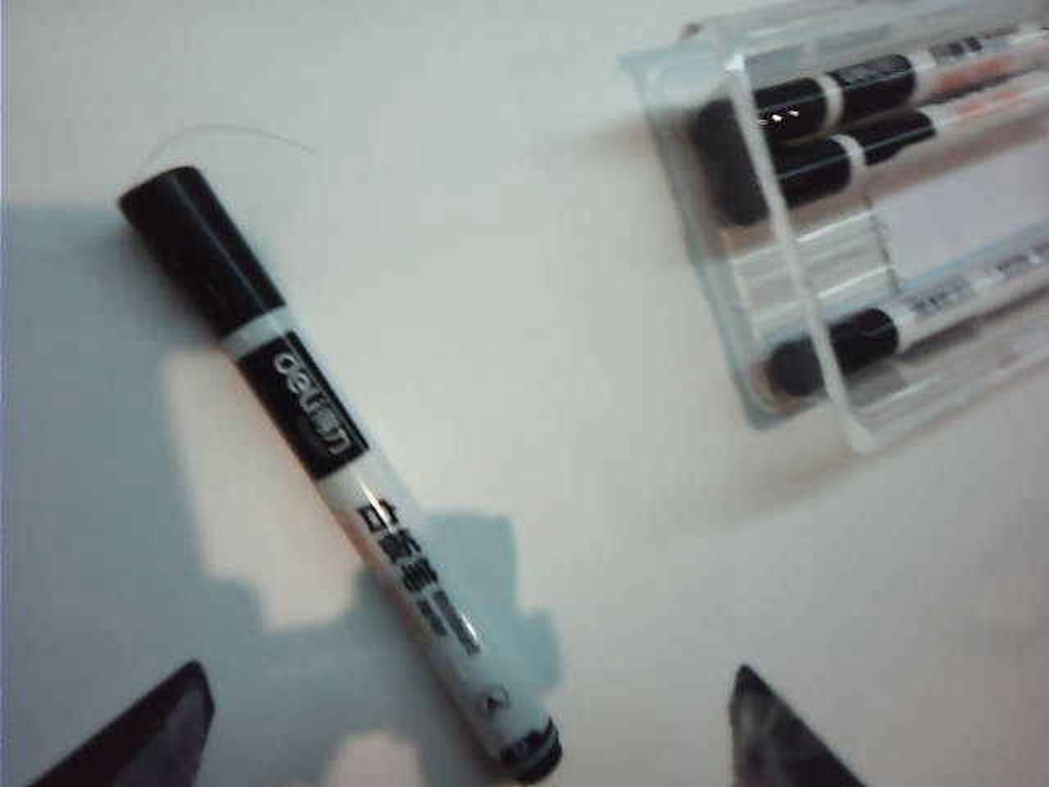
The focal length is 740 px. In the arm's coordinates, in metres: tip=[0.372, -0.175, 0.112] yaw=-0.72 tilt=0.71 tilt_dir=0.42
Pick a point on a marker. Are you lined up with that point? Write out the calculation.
Marker: at (172, 209)
Where the gripper would land if lowered vertically: (387, 613)
Gap right in the image ≈ -0.045 m
Gap up in the image ≈ 0.076 m
Image right, in the arm's axes = (cos(yaw), sin(yaw)) = (cos(-0.72), sin(-0.72)) = (0.752, -0.659)
Image up, in the arm's axes = (-sin(yaw), cos(yaw)) = (0.659, 0.752)
Move = gap right * image right + gap up * image up = -0.045 * (0.752, -0.659) + 0.076 * (0.659, 0.752) = (0.016, 0.087) m
Goal = tip + move = (0.372, -0.175) + (0.016, 0.087) = (0.388, -0.088) m
Distance to move = sqrt(0.016^2 + 0.087^2) = 0.088 m
Lined up (within 0.02 m)? 0.088 >= 0.02, so no
